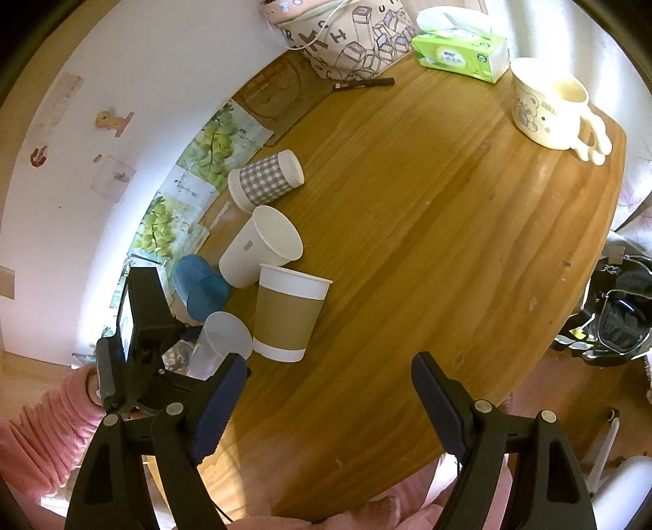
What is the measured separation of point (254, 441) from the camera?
0.268m

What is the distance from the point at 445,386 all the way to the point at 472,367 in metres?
0.127

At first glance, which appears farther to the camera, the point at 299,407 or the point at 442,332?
the point at 299,407

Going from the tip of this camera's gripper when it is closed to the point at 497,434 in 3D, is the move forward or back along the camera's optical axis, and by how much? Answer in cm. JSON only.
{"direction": "back", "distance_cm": 7.3}

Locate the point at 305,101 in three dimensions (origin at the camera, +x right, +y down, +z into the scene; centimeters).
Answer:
(-4.6, -35.7, 38.4)

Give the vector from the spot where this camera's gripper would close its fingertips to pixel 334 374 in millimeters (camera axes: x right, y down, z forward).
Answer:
(3, 49, 113)

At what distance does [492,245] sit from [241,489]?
1.432 feet

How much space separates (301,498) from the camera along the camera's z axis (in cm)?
21.9

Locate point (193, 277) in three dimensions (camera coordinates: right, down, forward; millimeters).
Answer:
(-186, -14, 307)

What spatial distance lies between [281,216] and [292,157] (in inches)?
3.39

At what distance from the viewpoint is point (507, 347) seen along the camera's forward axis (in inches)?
6.71

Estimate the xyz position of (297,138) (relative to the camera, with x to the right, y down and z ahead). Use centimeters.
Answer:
(-5.4, -25.1, 36.4)

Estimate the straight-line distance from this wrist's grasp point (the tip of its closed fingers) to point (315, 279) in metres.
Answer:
0.100

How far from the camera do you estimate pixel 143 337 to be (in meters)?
0.161

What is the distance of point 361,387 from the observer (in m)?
0.225

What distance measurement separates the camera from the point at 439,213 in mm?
227

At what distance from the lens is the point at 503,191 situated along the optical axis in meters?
0.196

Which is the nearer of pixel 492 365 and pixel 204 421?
pixel 204 421

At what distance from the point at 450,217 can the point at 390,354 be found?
14.4cm

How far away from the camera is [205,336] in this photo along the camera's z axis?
23.4 centimetres

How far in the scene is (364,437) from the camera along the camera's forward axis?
0.211 meters

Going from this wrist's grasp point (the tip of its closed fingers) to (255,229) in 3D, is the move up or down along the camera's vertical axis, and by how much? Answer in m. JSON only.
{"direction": "up", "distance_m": 0.096}

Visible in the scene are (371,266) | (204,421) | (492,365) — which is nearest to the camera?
(204,421)

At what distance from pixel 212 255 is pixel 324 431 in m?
0.325

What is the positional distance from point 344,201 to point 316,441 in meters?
0.273

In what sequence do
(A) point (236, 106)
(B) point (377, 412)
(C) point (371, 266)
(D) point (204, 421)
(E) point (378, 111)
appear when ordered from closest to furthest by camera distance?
(D) point (204, 421) < (B) point (377, 412) < (C) point (371, 266) < (E) point (378, 111) < (A) point (236, 106)

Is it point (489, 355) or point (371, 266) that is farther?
point (371, 266)
